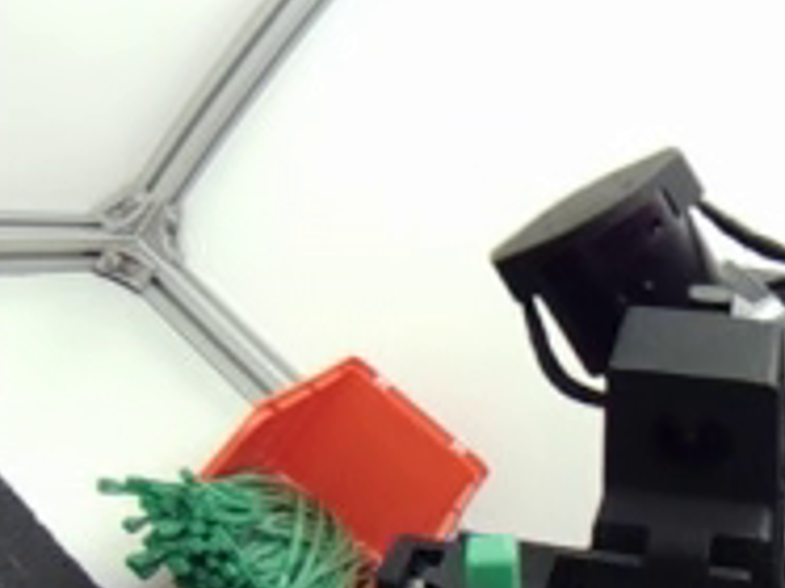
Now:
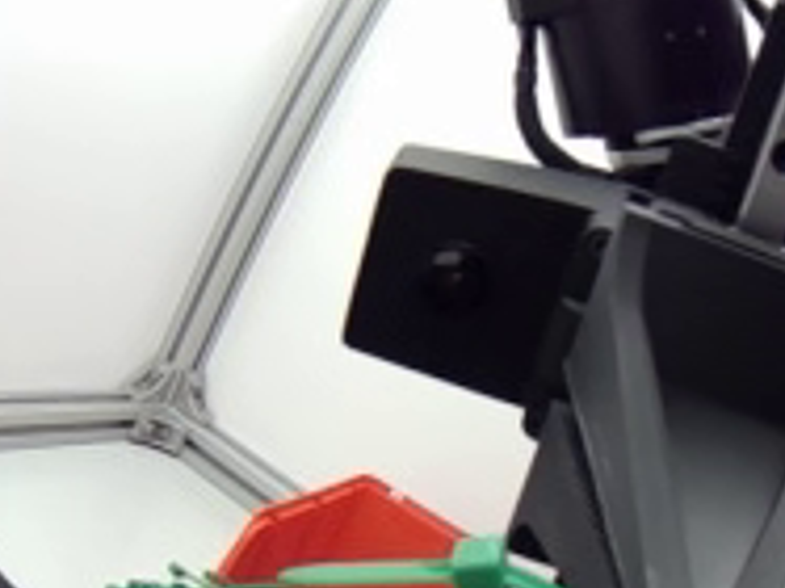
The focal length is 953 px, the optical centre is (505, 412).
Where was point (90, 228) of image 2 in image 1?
[94, 46]
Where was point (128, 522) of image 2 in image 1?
[93, 375]
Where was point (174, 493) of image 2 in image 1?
[138, 339]
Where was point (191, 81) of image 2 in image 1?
out of view
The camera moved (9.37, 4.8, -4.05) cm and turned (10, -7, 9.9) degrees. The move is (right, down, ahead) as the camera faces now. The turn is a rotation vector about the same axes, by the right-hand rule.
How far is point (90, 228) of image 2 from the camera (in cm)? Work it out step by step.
Same point in image 1: (94, 46)
Lens distortion: too large to triangulate
Estimated depth ≈ 77.8 cm
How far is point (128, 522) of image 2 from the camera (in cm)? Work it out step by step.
Same point in image 1: (93, 375)
Lens distortion: too large to triangulate
Estimated depth ≈ 76.2 cm
